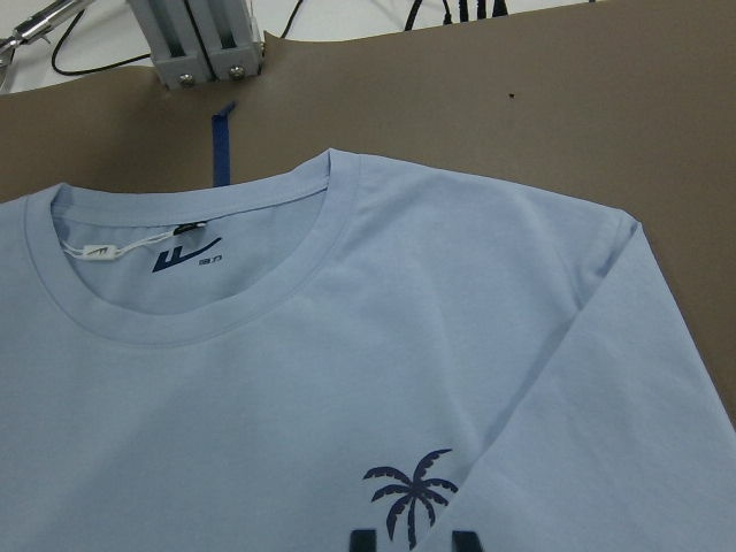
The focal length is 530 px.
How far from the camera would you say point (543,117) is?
12.9 inches
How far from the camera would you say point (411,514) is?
8.6 inches
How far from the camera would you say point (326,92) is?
13.7 inches
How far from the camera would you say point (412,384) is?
9.7 inches
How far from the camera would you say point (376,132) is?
13.0 inches
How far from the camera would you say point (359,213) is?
11.7 inches
